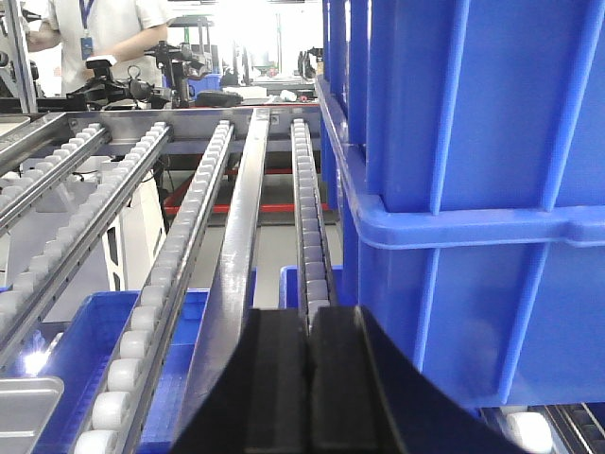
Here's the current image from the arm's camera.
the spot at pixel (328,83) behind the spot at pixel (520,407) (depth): 33.0 cm
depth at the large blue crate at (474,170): 25.5 cm
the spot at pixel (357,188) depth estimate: 28.8 cm
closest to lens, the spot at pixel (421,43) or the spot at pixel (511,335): the spot at pixel (421,43)
